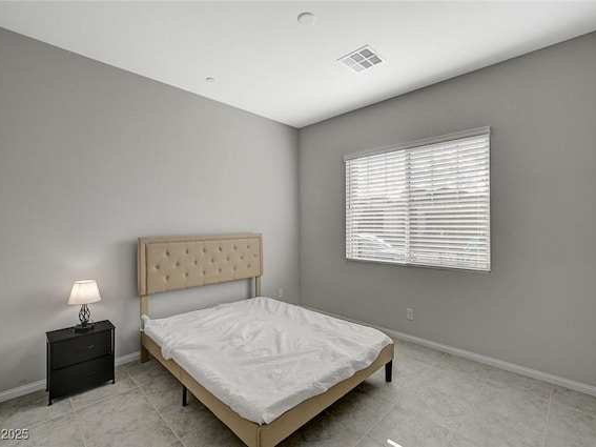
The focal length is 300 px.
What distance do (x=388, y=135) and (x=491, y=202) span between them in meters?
1.41

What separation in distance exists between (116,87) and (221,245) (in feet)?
6.28

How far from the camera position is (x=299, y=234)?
481 cm

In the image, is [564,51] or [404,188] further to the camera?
[404,188]

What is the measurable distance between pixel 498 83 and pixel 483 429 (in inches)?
114

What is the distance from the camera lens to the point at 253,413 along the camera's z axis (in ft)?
5.28

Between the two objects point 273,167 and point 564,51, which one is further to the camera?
point 273,167

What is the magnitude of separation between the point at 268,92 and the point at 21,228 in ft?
8.66

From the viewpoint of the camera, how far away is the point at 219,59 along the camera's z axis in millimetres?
2800

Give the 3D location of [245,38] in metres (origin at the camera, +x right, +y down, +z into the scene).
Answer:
(-0.43, -1.52, 2.48)

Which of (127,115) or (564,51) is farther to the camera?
(127,115)

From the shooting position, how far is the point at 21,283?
2.49 meters

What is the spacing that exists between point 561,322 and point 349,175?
106 inches

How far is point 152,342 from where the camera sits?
2794 millimetres

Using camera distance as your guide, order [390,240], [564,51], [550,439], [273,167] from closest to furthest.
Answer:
[550,439] → [564,51] → [390,240] → [273,167]

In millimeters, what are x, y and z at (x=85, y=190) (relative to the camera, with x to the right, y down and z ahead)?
(-1932, -298, 2805)

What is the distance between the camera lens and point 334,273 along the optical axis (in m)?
4.28

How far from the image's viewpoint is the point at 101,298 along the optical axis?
2.86 meters

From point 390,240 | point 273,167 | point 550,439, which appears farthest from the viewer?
point 273,167

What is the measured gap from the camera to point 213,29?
2.39 meters

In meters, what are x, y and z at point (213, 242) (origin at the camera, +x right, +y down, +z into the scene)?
(-0.98, 0.22, 3.58)

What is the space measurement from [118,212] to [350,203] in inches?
108

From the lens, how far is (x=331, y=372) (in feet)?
6.49
